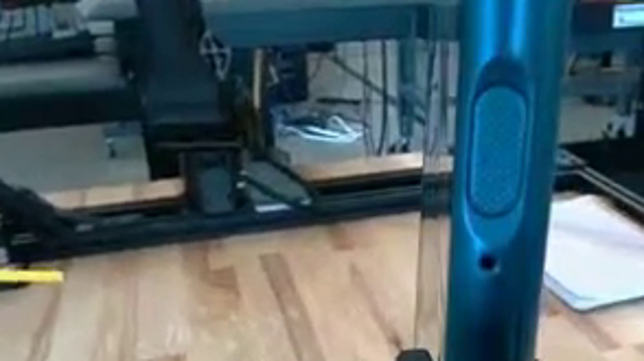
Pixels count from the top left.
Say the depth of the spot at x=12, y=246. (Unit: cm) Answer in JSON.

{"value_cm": 65.1}

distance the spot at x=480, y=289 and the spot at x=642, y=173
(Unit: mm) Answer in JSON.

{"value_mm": 2978}

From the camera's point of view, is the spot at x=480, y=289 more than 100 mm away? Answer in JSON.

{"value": false}

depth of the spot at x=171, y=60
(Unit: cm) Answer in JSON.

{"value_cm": 58.8}

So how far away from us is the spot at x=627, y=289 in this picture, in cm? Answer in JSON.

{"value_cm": 52.5}

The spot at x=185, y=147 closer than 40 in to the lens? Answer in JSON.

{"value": true}

